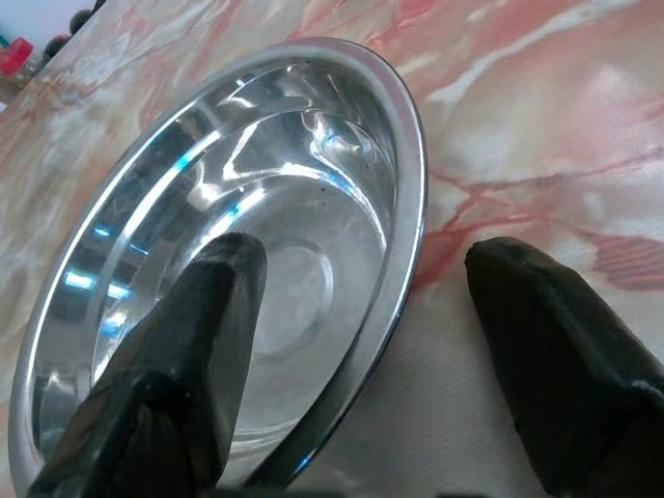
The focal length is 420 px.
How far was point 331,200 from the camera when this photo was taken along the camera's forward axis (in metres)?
0.149

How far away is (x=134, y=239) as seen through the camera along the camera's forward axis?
0.556ft

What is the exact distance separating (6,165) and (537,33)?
65.1cm

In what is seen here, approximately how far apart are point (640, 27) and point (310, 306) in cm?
12.9

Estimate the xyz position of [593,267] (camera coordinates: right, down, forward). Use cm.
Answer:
(6.2, 0.5, 9.8)

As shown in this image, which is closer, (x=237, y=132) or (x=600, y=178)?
(x=600, y=178)

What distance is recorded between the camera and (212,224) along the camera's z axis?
16.6 centimetres

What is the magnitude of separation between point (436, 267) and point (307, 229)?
0.171ft

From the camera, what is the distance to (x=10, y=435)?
0.412 ft

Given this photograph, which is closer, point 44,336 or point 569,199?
point 569,199

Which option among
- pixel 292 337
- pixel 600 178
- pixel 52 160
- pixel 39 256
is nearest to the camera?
pixel 600 178

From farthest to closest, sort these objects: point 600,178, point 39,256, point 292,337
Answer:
point 39,256 > point 292,337 > point 600,178

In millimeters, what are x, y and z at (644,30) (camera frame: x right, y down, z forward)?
(90, -62, 119)

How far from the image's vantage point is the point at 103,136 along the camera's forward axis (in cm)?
36.2

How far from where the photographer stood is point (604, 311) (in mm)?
66

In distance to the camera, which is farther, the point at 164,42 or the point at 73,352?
the point at 164,42

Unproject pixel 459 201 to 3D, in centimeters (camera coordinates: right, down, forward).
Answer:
(3.9, -1.4, 12.7)

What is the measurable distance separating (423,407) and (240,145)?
109 millimetres

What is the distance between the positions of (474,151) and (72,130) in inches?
17.69

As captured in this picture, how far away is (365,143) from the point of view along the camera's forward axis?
0.430ft

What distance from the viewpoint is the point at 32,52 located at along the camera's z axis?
1.030 metres

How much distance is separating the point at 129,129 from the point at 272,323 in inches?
10.33

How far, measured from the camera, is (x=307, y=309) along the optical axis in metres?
0.139
